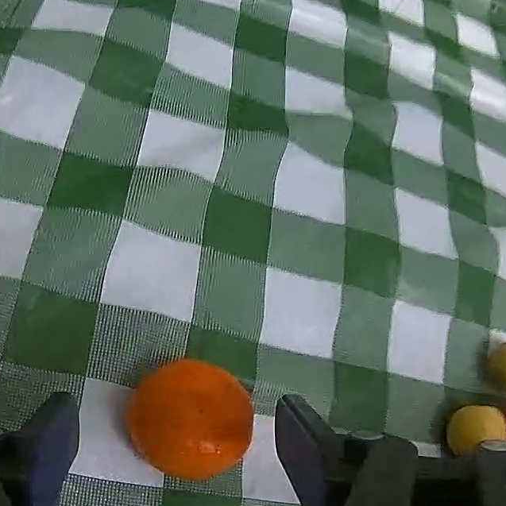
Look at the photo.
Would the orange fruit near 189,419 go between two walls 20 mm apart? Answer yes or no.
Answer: No
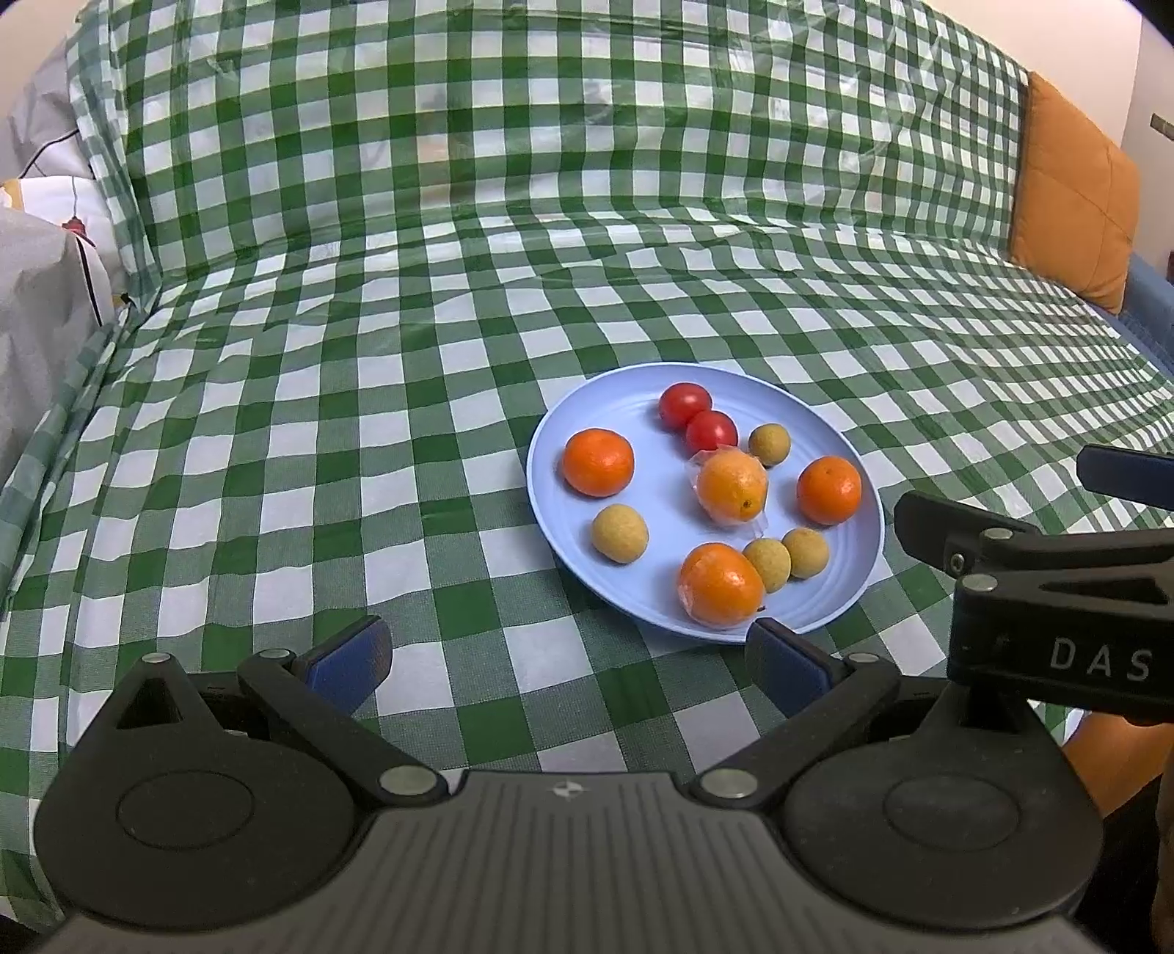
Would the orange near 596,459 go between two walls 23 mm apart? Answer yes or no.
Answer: No
